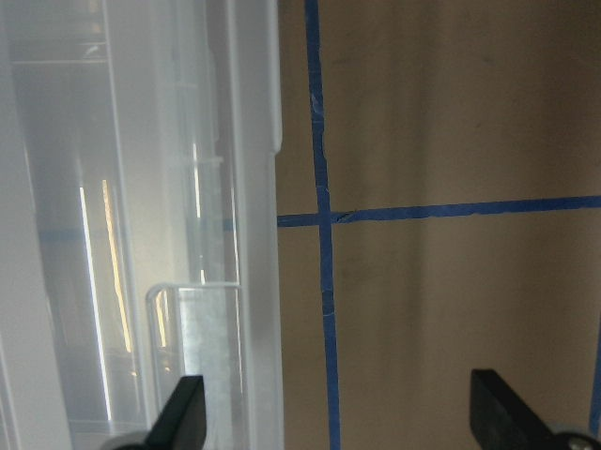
- the spot at (270, 435) range from camera: 21.3 cm
- shallower of the spot at (402, 419) and the spot at (296, 113): the spot at (296, 113)
- nearer the camera, the spot at (363, 360) or the spot at (482, 416): the spot at (482, 416)
- the spot at (405, 304) depth value: 37.2 cm
- depth at the spot at (493, 116): 33.7 cm
- true distance the spot at (493, 116) to the spot at (482, 416): 26.4 cm
